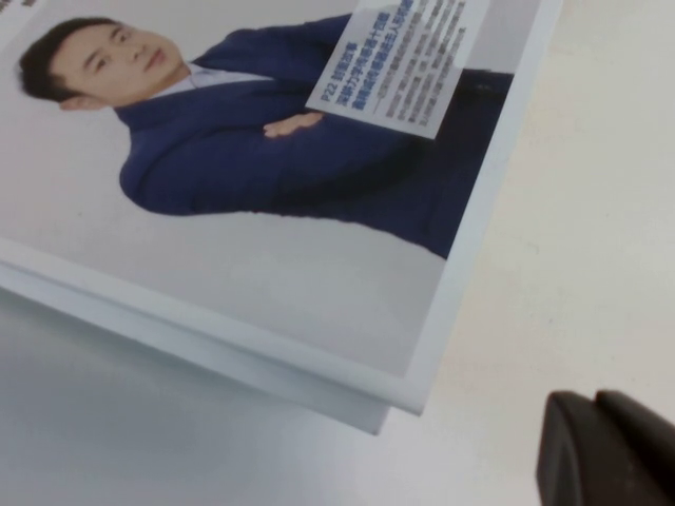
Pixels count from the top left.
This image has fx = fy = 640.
Compute the depth of point (159,448) in camera coordinates.
1. 0.22m 2. 0.77m 3. 0.51m 4. 0.33m
1.
Range to point (45,28)?
1. 0.27m 2. 0.18m
1.
Point (321,122) is how far from the camera?
1. 0.23m 2. 0.12m 3. 0.45m
1.
